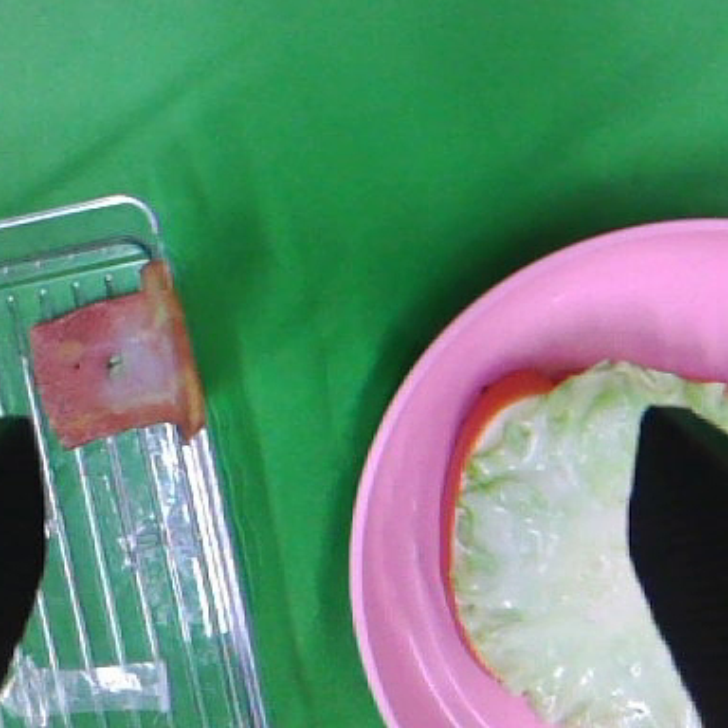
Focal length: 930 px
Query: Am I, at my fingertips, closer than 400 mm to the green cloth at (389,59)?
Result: yes
